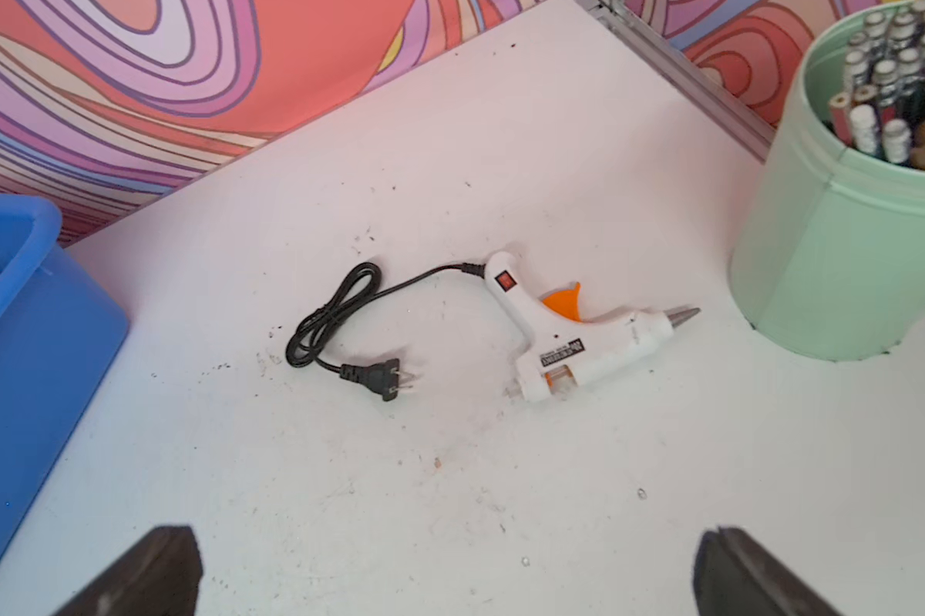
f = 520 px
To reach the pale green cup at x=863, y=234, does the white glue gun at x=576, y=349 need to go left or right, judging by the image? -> Right
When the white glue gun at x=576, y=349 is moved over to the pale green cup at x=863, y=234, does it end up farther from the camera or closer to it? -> Closer
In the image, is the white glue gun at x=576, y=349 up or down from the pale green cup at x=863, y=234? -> Down
